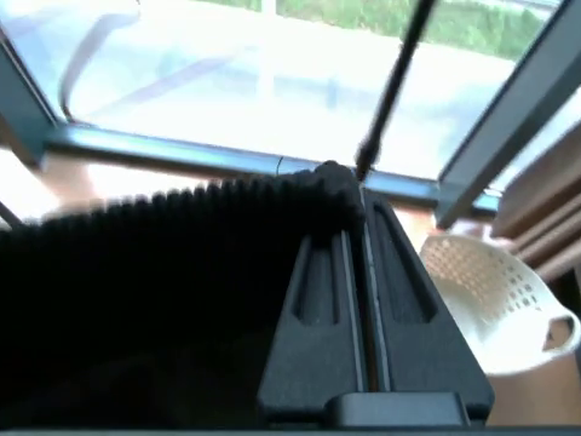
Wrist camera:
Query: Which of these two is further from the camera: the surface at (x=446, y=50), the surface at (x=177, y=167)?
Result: the surface at (x=177, y=167)
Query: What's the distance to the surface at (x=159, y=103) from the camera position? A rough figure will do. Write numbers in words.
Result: one hundred thirty-eight centimetres
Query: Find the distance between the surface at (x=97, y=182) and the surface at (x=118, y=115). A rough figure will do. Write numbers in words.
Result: twenty-five centimetres
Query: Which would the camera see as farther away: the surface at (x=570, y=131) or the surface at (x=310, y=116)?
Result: the surface at (x=310, y=116)
